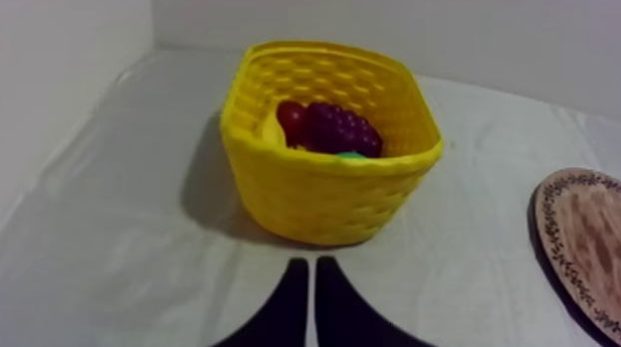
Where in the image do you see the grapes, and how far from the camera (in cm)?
(342, 128), 43.0 cm

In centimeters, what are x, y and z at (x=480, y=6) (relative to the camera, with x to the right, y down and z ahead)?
(31.1, -30.6, 60.7)

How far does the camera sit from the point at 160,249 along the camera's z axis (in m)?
0.344

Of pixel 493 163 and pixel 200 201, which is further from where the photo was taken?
pixel 493 163

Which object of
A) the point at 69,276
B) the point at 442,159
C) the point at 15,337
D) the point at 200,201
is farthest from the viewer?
the point at 442,159

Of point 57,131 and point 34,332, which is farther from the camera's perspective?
point 57,131

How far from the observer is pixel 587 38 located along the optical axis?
59.4 centimetres

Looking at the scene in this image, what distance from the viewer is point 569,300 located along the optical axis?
1.049ft

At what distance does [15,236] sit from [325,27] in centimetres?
60.2

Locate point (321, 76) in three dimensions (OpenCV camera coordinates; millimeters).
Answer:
(15, -123, 477)

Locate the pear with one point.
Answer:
(349,154)

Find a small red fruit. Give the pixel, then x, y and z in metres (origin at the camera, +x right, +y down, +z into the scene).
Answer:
(291,117), at (-0.023, -0.066, 0.452)

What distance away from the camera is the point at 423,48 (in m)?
0.676

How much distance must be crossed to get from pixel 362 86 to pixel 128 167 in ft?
1.004

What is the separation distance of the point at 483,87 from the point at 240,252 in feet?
1.917

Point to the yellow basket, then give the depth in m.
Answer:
(327,198), 0.307 m

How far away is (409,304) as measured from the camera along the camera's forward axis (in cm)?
32.2

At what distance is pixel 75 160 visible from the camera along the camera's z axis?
44.6cm

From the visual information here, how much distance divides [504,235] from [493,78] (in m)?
0.419

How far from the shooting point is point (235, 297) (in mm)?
307

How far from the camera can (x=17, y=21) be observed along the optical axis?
325mm
